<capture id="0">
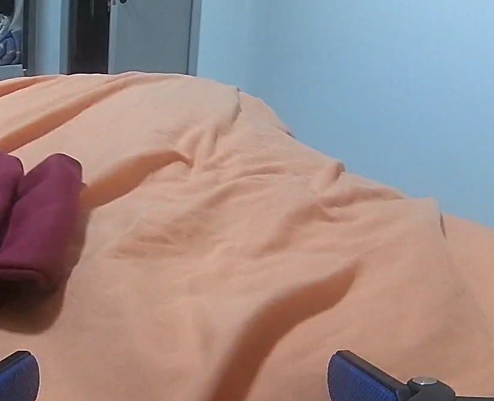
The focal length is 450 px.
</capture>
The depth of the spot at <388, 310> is 20 cm.
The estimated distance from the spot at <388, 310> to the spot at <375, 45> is 181 cm.
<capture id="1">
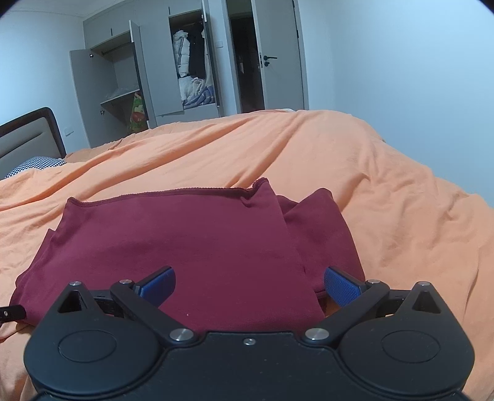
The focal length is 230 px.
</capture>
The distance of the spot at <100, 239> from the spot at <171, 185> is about 19 cm.
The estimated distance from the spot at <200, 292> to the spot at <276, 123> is 59 cm.
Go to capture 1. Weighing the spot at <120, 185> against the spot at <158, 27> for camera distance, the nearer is the spot at <120, 185>.
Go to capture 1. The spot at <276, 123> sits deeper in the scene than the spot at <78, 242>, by 38 cm.
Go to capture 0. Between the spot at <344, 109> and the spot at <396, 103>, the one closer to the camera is the spot at <396, 103>.
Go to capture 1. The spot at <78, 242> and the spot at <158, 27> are 304 cm apart.
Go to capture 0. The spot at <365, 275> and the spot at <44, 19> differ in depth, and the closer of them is the spot at <365, 275>.
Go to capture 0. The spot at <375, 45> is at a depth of 179 cm.
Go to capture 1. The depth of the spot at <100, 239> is 29 cm.
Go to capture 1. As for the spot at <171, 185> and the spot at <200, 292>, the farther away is the spot at <171, 185>.
